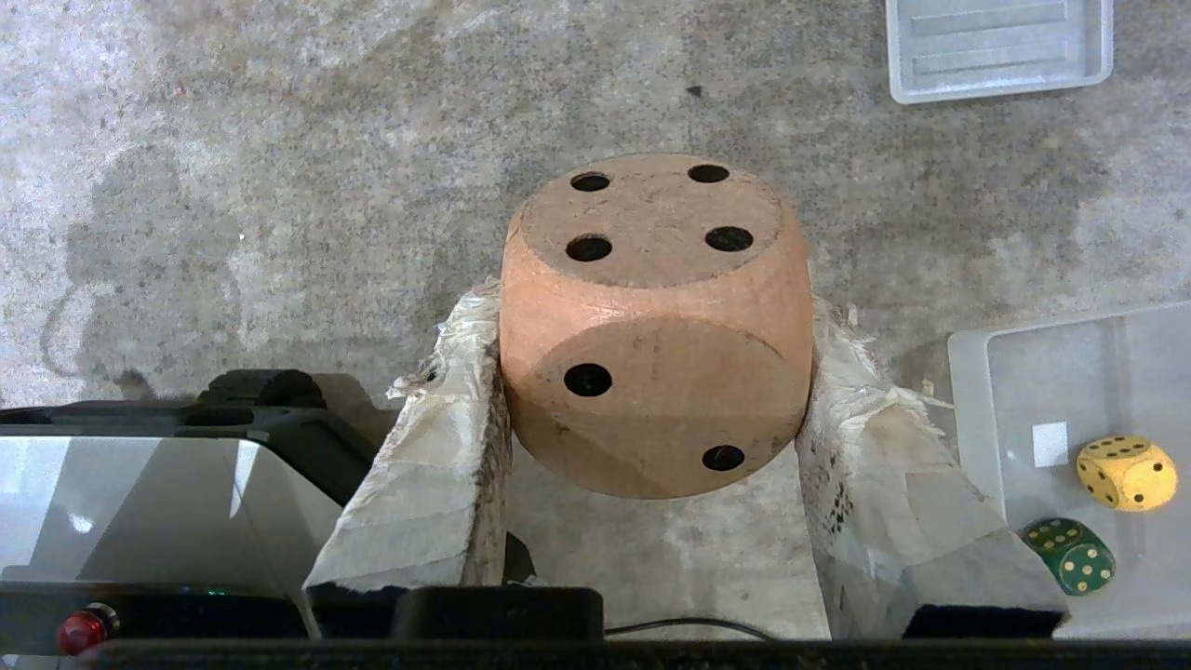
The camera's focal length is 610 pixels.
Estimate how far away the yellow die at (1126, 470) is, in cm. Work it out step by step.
Real size ~ 6.8 cm
Endpoints: (1126, 435), (1126, 512)
Size in pixels = 512 - 435 = 77 px
Distance = focal length * real size / size in pixels = 610 * 6.8 / 77 = 53.9 cm
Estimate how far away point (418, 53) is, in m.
0.56
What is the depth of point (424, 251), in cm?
58.2
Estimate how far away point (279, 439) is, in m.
0.36
